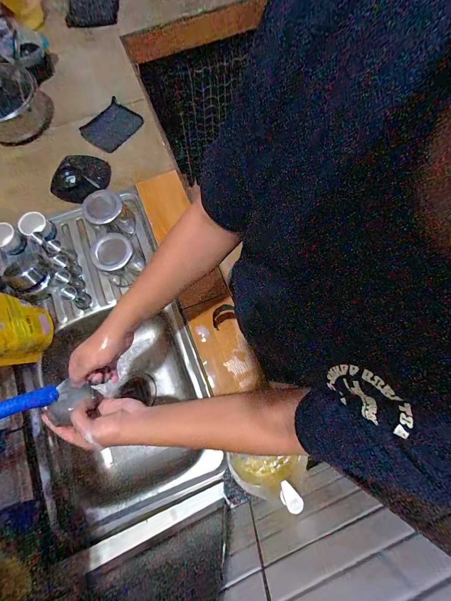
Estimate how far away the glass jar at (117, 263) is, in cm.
66.6
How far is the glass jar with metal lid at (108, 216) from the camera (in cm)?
70.9
